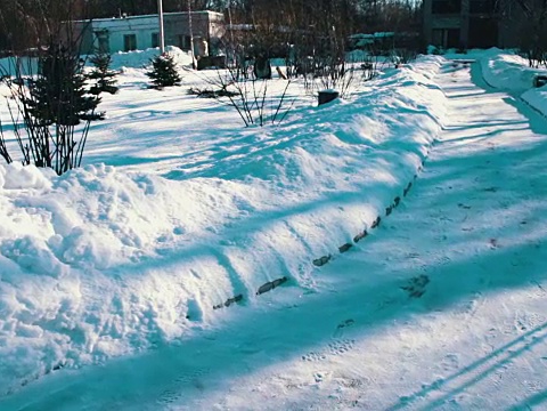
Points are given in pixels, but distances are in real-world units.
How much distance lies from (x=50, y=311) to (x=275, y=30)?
651 inches

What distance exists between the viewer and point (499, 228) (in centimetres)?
511

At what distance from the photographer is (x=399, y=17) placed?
57.2 meters

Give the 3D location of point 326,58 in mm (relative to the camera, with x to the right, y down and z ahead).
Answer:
(1602, -4432, 17754)

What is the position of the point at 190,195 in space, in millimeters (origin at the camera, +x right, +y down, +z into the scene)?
(-668, -78, 4727)

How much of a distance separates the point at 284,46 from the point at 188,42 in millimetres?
26279

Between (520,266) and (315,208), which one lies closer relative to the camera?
(520,266)

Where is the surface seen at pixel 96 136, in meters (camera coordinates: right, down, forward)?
(-3.23, -1.25, 10.63)

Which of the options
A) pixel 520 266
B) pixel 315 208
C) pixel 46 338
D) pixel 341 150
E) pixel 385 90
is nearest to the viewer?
pixel 46 338

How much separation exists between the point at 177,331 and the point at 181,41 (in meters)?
46.2

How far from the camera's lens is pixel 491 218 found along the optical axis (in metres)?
5.39

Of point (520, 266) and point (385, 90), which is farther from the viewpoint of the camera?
point (385, 90)

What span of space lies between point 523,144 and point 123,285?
732 centimetres

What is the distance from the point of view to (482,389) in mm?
2795

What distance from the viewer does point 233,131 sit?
10.7 metres

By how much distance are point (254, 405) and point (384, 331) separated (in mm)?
1038

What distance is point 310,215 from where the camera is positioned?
16.1ft

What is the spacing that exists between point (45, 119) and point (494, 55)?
35730 millimetres

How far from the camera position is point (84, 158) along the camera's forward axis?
8.44 meters

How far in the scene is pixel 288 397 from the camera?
2.76m

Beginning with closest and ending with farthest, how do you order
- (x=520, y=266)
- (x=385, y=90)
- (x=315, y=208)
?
(x=520, y=266) < (x=315, y=208) < (x=385, y=90)

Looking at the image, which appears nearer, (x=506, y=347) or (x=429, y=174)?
(x=506, y=347)

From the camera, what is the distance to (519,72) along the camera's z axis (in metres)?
20.4
